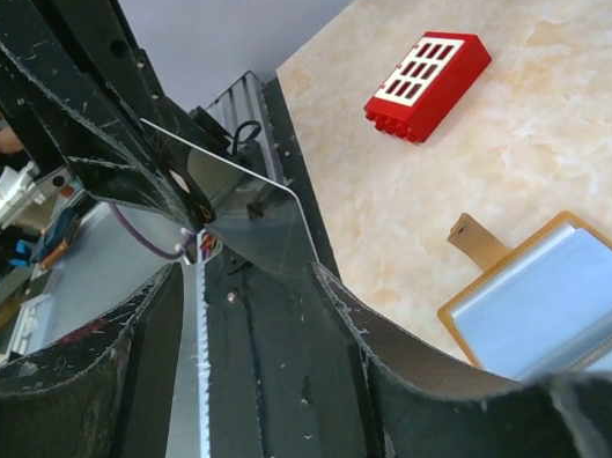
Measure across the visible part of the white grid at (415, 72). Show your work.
Real size ≈ 7.3 cm
Edge pixels: (392, 101), (445, 38)
Apparent size = √((445 - 392)² + (101 - 38)²) = 82 px
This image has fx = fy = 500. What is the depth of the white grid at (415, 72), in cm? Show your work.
Distance from the camera = focal length · real size / apparent size = 500 · 7.3 / 82 = 44.5 cm
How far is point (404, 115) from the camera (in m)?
0.43
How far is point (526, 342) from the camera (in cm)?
27.4
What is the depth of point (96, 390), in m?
0.07
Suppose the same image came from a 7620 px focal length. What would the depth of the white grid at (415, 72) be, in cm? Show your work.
Distance from the camera = focal length · real size / apparent size = 7620 · 7.3 / 82 = 678.4 cm
